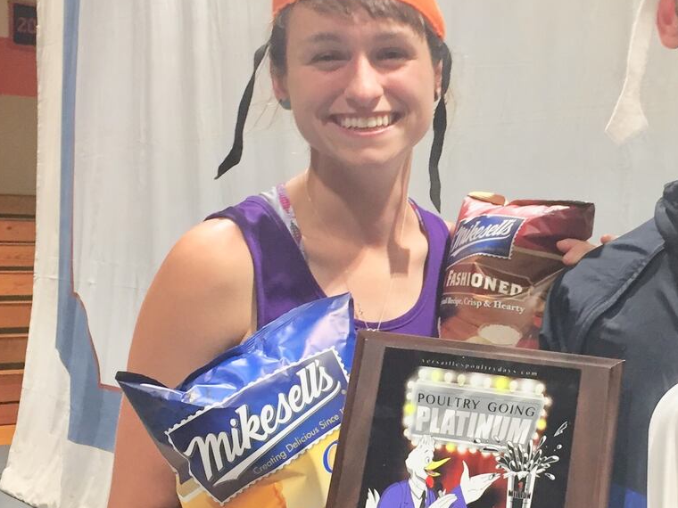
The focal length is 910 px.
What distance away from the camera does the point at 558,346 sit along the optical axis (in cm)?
74

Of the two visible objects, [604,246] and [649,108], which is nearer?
[604,246]

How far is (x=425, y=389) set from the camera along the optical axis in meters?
0.65

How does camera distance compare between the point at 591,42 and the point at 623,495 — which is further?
the point at 591,42

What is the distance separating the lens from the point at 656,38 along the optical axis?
3.72 ft

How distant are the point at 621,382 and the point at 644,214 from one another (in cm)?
67

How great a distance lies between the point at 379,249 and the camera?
94 centimetres

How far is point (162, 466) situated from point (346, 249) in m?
0.28

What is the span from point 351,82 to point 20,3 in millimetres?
5995

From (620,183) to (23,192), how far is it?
591 centimetres

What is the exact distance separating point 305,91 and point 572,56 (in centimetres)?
64

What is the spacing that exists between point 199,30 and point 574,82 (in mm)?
1275

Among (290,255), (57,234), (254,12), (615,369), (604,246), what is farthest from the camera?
(57,234)

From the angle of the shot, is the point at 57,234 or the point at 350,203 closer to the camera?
the point at 350,203

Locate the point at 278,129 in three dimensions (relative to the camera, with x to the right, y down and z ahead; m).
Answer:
(-0.13, -0.28, 2.09)

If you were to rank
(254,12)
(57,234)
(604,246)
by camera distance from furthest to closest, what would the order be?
(57,234)
(254,12)
(604,246)

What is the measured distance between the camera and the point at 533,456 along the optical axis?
62 centimetres

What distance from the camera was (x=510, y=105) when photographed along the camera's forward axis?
1.47m

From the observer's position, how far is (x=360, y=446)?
65 centimetres

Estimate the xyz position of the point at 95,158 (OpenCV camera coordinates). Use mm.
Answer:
(-728, -290, 2926)

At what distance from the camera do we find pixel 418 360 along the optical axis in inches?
25.9

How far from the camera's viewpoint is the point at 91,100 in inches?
116

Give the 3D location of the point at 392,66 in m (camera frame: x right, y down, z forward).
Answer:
(0.05, -0.18, 0.90)
